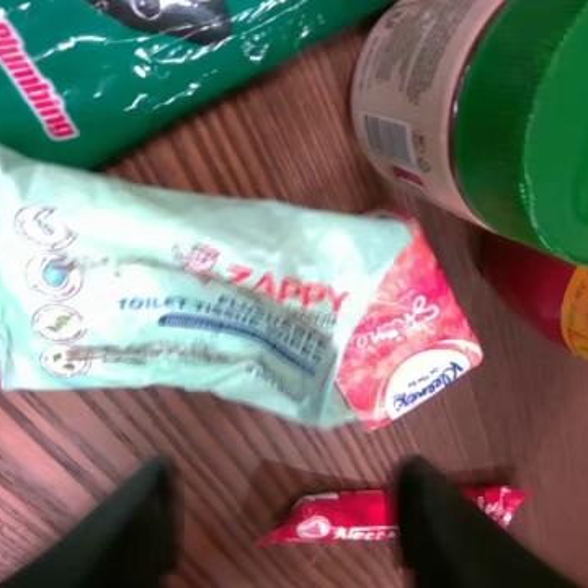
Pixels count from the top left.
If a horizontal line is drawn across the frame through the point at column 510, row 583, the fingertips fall above it.
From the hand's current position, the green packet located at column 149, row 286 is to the left.
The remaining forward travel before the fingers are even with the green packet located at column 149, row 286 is 58 mm.
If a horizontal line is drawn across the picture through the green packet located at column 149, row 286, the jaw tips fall below it.
